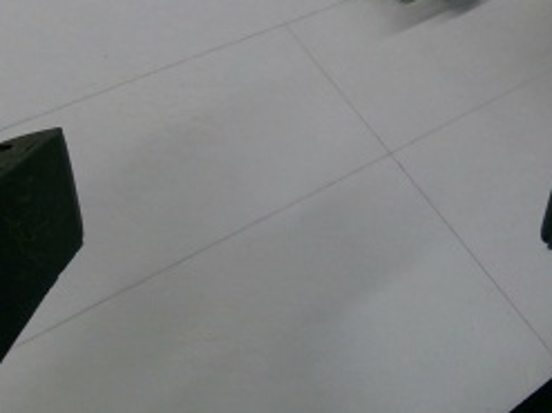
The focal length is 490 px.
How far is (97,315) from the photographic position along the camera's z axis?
0.567 ft

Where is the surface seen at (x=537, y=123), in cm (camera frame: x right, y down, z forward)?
(12.5, -4.0, 23.0)

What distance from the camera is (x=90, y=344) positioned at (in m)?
0.17

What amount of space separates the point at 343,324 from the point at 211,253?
0.06 metres

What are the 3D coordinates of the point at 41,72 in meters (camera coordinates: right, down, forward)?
(-0.109, -0.062, 0.221)

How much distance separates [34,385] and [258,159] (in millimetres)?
117

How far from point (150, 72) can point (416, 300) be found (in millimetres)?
156

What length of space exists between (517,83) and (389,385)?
0.17m

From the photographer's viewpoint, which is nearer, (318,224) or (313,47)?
(318,224)

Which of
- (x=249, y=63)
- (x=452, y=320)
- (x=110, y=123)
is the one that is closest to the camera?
(x=452, y=320)

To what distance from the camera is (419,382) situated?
0.565 feet

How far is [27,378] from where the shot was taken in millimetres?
161

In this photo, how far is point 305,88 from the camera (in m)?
0.23

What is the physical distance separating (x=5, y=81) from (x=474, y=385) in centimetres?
23.2

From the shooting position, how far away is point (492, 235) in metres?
0.20

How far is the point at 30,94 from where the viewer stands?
215 millimetres

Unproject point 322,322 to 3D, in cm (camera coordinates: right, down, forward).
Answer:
(1.7, 4.2, 17.9)

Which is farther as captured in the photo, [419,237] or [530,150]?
[530,150]

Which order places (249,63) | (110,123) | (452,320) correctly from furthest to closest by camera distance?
(249,63) > (110,123) > (452,320)

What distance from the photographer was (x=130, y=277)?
0.18 meters

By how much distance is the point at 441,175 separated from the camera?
0.21 m

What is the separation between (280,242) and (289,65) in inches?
3.69

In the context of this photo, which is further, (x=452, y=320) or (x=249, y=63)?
(x=249, y=63)
